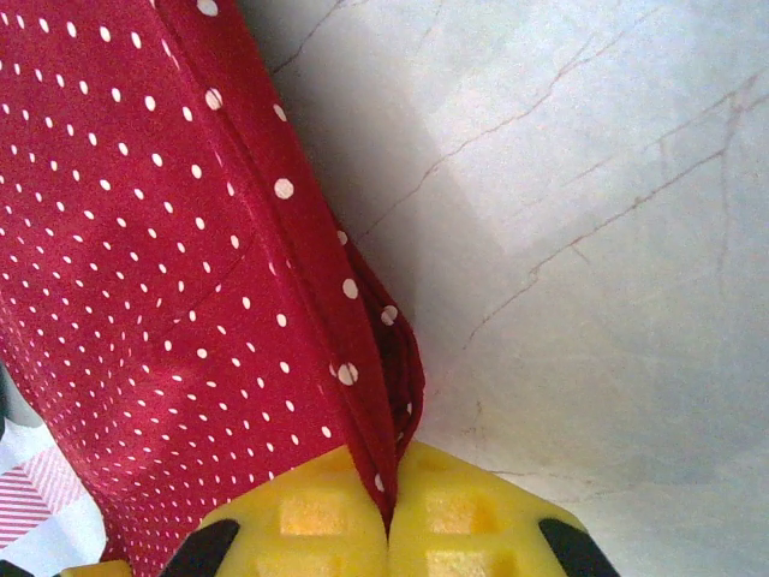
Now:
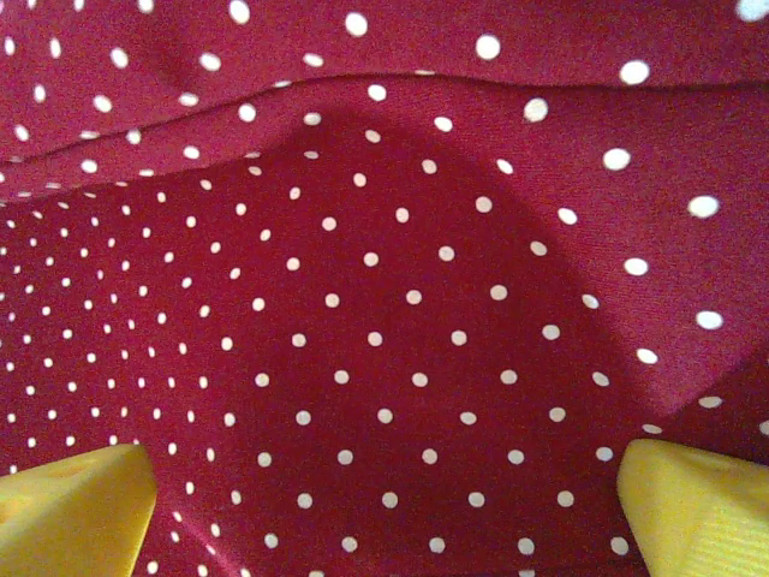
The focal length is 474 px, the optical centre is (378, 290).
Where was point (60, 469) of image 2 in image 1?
on the gripper
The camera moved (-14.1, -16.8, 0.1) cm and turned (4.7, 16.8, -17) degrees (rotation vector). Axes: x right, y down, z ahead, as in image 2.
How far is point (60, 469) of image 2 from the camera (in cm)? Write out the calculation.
Same point in image 1: it moves with the camera, so can't triangulate
Depth by eye: about 8.0 cm
